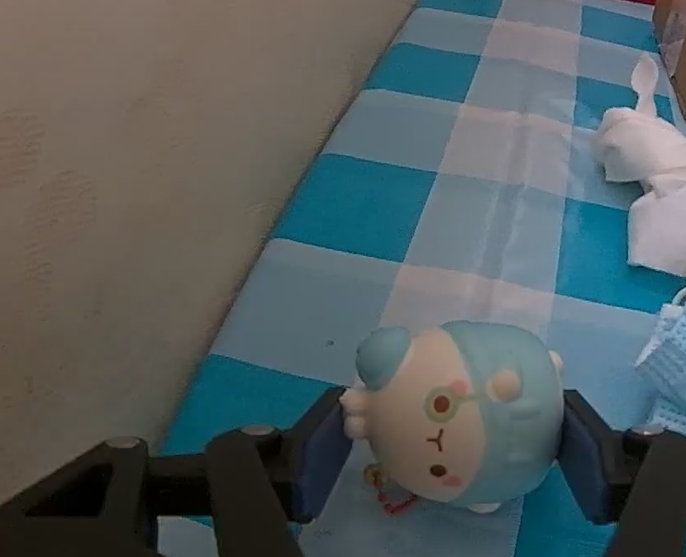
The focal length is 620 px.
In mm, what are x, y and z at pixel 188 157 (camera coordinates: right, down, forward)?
(-44, -33, 168)

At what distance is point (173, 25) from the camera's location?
5.58 inches

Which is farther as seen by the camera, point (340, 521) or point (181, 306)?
point (181, 306)

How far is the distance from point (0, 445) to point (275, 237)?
5.61 inches

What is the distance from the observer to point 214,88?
0.563 feet

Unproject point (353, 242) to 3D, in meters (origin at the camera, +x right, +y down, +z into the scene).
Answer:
(0.004, -0.014, 0.232)

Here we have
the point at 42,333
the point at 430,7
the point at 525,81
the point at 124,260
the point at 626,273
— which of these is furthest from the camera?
the point at 430,7

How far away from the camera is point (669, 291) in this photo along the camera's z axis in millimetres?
207

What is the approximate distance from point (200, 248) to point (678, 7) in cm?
30.1

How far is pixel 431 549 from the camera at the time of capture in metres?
0.151

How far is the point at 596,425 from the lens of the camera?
0.371 feet

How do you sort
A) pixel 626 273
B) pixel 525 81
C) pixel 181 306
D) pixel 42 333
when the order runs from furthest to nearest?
pixel 525 81 → pixel 626 273 → pixel 181 306 → pixel 42 333

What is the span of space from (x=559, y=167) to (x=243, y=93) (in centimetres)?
14.6

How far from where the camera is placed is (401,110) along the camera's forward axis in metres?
0.291

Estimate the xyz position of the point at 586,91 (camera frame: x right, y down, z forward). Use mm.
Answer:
(129, -102, 302)

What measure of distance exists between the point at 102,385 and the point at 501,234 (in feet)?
0.508

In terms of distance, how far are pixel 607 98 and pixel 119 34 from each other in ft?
0.858

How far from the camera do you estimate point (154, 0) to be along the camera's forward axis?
131mm

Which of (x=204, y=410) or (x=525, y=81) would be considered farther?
(x=525, y=81)

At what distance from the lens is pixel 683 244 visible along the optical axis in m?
0.199

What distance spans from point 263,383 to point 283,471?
8.5 centimetres

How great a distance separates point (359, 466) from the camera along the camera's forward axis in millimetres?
168
